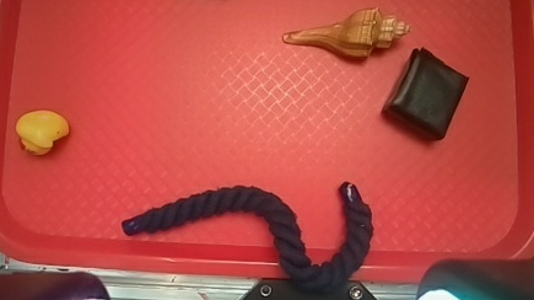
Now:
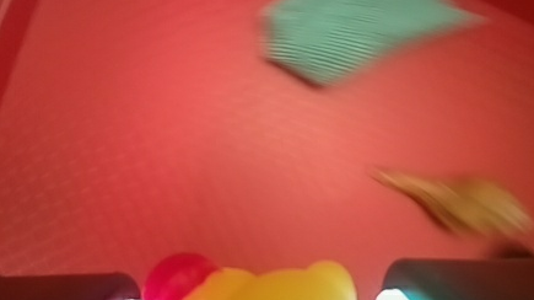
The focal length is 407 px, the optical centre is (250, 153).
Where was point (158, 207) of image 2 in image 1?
[134, 111]
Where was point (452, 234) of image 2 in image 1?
[356, 63]
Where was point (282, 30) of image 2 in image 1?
out of view
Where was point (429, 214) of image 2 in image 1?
[332, 54]
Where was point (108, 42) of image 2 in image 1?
[70, 14]
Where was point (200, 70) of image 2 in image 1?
[136, 11]
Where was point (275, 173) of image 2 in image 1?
[209, 62]
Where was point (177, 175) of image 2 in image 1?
[140, 85]
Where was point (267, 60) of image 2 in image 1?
out of view
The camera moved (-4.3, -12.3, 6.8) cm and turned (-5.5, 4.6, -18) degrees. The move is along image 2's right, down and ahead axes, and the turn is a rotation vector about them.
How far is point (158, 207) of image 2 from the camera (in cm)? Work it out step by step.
Match in image 1: (134, 111)
Lens distortion: small
Corrected for the turn = (134, 111) rotated by (5.5, -4.6, 18) degrees = (122, 29)
Shift in y = 29 - 207 = -178 px
Pixels from centre = 29 - 153 = -124 px
Depth = (focal length * move down - pixels from centre * move ahead) / shift = (407 * (-12.3) - (-124) * 6.8) / (-178) = (-5006.1 - (-843.2)) / (-178) = -4162.9 / (-178) = 23.4 cm
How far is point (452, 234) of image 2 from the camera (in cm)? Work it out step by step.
Match in image 1: (356, 63)
Lens distortion: small
Corrected for the turn = (356, 63) rotated by (5.5, -4.6, 18) degrees = (353, 57)
Shift in y = 57 - 234 = -177 px
Pixels from centre = 57 - 153 = -96 px
Depth = (focal length * move down - pixels from centre * move ahead) / shift = (407 * (-12.3) - (-96) * 6.8) / (-177) = (-5006.1 - (-652.8)) / (-177) = -4353.3 / (-177) = 24.6 cm
